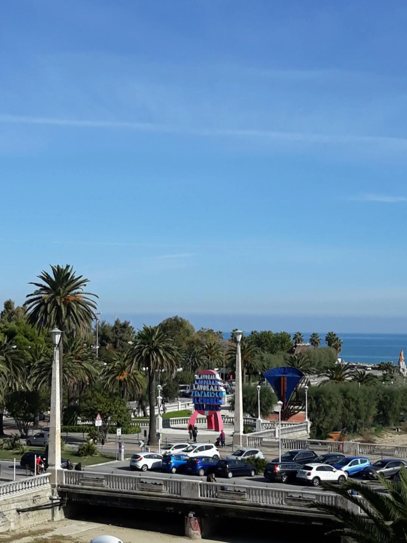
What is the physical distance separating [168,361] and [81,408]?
8973 mm

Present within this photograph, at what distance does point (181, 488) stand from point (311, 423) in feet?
126

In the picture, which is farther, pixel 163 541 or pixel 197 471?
pixel 197 471

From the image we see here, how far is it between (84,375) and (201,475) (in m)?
29.5

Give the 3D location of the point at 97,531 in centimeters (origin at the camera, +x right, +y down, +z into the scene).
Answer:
(-549, 1339, 3619)

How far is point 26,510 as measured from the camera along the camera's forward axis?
118ft

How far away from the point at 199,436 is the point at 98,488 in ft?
76.5

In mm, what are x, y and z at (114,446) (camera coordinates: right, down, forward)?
(-7214, 14152, 56749)

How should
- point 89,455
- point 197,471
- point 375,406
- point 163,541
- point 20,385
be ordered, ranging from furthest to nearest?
1. point 375,406
2. point 20,385
3. point 89,455
4. point 197,471
5. point 163,541

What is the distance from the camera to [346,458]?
130 ft

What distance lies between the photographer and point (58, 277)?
190 feet

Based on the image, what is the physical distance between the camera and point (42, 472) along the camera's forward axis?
40.0m

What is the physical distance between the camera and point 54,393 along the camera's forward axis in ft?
128

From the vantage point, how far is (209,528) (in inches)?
1390

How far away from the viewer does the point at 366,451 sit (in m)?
49.3

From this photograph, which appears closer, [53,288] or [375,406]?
[53,288]

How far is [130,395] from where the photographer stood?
75907 millimetres

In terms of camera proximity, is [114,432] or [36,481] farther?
[114,432]

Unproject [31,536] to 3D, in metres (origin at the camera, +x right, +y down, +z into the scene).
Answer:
(-8.38, 12.95, 34.25)

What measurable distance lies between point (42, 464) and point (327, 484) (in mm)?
26976

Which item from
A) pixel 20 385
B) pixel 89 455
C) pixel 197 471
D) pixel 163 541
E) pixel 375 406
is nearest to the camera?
pixel 163 541

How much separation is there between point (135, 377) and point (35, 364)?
10.3 metres

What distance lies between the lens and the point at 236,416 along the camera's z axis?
52.5 meters
